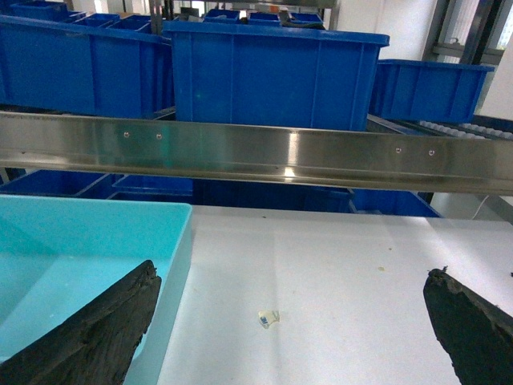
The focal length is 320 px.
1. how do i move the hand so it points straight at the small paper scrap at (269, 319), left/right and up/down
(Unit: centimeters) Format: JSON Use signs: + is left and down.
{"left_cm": 0.5, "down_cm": 26.5}
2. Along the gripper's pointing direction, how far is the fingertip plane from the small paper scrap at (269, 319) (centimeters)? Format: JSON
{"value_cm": 19.7}
